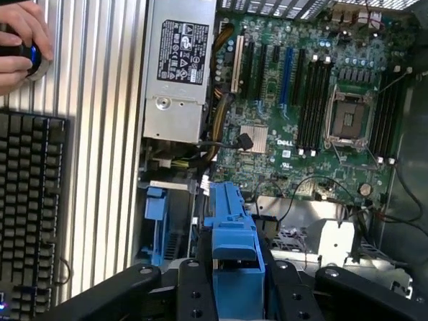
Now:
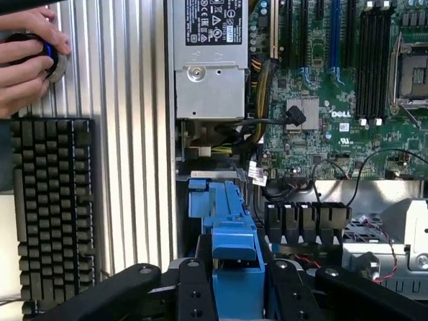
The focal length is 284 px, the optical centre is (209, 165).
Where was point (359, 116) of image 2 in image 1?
[298, 147]
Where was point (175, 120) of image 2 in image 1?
[141, 138]
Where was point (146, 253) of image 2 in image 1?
[104, 246]
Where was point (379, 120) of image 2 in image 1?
[313, 152]
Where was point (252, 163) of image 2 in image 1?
[204, 176]
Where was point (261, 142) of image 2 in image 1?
[214, 159]
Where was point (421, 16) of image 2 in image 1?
[354, 73]
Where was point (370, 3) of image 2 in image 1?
[315, 56]
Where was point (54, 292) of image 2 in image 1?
[12, 274]
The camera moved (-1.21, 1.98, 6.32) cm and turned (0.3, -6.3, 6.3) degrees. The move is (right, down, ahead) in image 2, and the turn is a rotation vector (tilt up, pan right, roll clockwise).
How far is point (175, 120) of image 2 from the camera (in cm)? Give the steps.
Match in image 1: (141, 138)
Lens distortion: small
With the camera's turn undone = (141, 138) rotated by (-0.3, 6.3, -6.3) degrees = (171, 146)
Shift in y = 146 − 120 = 26 px
Pixels from centre = 146 − 165 = -19 px
Depth = (focal length × move down − pixels from centre × move ahead) ÷ shift = (284 × 1.98 − (-19) × 6.32) ÷ 26 = (562.32 − (-120.08)) ÷ 26 = 682.4 ÷ 26 = 26.2 cm
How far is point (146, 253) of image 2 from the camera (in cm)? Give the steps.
Match in image 1: (104, 246)
Lens distortion: small
With the camera's turn undone = (104, 246) rotated by (-0.3, 6.3, -6.3) degrees = (147, 254)
Shift in x = 147 − 146 = 1 px, too small to triangulate
Depth ≈ 46.1 cm
